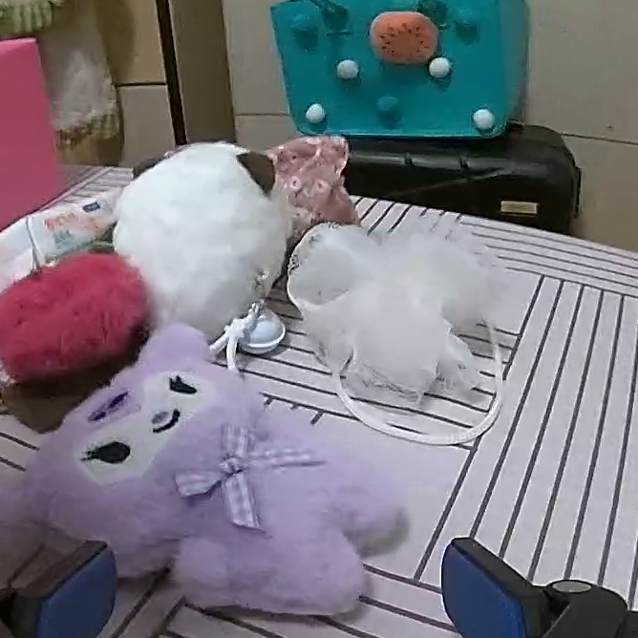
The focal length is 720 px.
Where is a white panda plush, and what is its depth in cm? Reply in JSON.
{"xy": [203, 221], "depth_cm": 25.7}
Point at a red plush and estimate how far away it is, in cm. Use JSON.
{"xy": [72, 315], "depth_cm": 23.8}
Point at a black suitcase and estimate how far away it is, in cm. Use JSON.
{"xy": [522, 178], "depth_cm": 83.6}
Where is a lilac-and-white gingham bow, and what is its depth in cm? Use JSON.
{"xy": [241, 454], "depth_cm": 18.6}
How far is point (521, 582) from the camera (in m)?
0.112
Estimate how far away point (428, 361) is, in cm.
23.7
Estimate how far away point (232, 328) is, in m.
0.271
